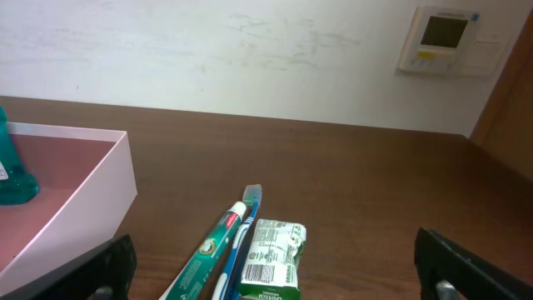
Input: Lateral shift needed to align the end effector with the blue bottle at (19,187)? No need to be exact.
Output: For the blue bottle at (19,187): 28 centimeters left.
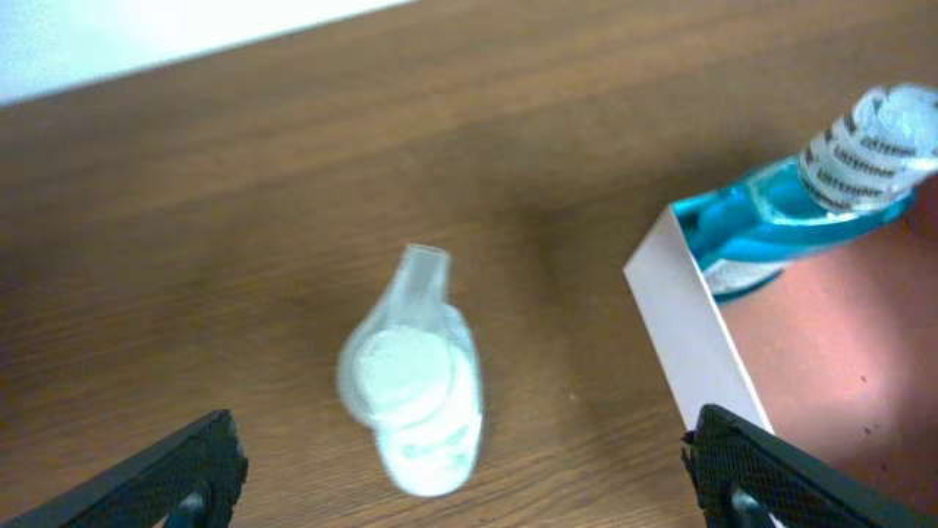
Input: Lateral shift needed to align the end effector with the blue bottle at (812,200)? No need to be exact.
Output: For the blue bottle at (812,200): 13 centimeters right.
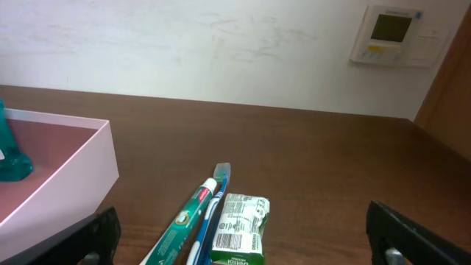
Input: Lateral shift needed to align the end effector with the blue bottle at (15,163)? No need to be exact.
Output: For the blue bottle at (15,163): 28 centimeters left.
